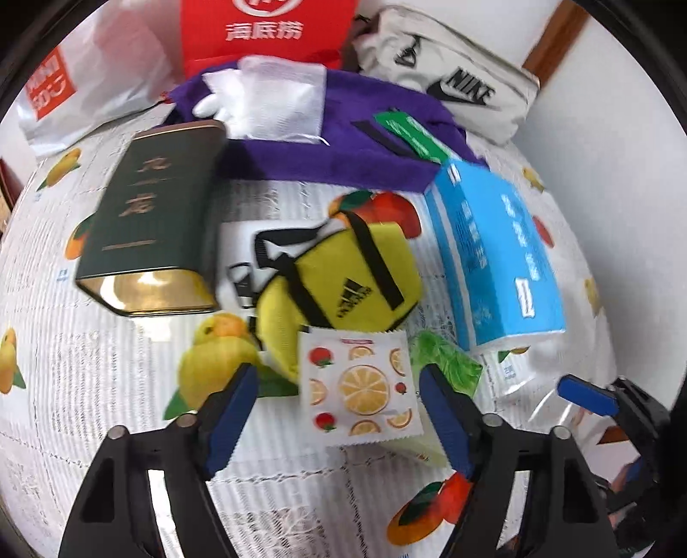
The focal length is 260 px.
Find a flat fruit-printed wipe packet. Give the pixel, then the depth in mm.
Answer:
(360, 391), 127 mm

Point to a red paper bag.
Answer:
(266, 30)

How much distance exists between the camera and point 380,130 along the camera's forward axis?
0.865 ft

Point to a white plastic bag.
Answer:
(81, 86)

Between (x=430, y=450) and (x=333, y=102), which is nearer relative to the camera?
(x=430, y=450)

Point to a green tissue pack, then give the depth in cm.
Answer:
(451, 365), 15.4 cm

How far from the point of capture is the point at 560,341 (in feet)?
0.711

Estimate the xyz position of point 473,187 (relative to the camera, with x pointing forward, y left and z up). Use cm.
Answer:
(17.7, -10.7, 8.8)

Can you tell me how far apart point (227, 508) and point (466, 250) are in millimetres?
236

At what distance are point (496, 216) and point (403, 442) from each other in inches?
6.63

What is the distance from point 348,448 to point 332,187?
20.1cm

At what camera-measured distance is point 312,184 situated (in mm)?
210

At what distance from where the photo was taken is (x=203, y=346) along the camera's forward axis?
0.476ft

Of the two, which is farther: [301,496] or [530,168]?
[530,168]

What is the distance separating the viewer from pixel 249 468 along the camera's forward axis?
123 mm

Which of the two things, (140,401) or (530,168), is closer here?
(140,401)

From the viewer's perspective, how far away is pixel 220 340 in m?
0.149

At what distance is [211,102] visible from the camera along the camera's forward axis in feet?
0.586

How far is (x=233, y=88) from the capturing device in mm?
173

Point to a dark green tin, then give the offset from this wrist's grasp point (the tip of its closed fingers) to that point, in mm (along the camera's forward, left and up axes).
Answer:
[155,214], offset (-28, 91, 76)

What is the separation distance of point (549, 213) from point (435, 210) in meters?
0.294

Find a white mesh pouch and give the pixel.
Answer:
(266,99)

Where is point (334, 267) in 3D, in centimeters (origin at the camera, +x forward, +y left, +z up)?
(14.4, 0.2, 1.7)
